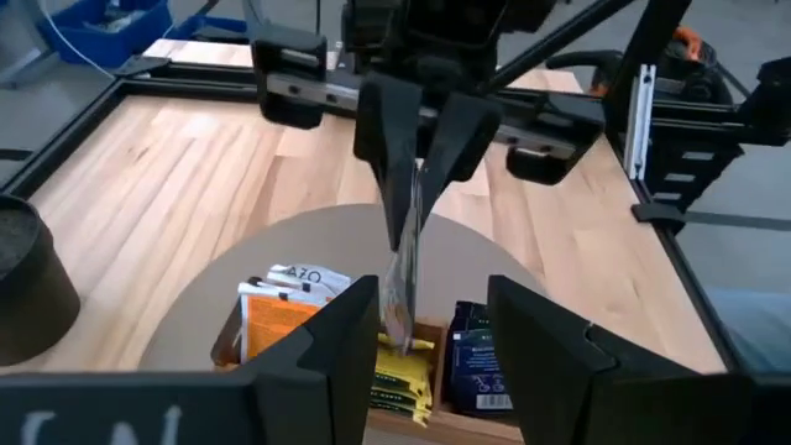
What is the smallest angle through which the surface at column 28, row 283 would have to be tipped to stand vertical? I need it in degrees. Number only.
11

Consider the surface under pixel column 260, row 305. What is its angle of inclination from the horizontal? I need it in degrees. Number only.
56

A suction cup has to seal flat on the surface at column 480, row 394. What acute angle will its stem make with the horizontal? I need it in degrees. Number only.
43

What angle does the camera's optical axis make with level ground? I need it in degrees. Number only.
48

